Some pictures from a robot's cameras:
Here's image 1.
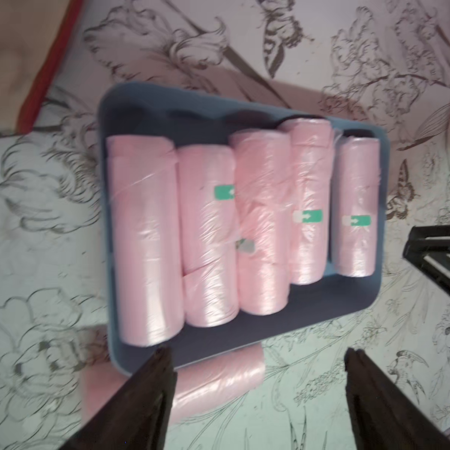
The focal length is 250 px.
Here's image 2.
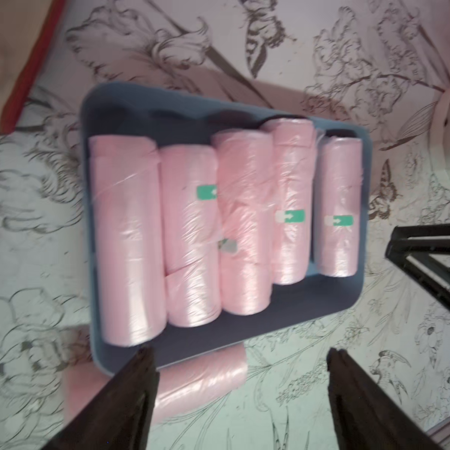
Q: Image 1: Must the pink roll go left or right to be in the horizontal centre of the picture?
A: right
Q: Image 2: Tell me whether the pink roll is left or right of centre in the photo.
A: left
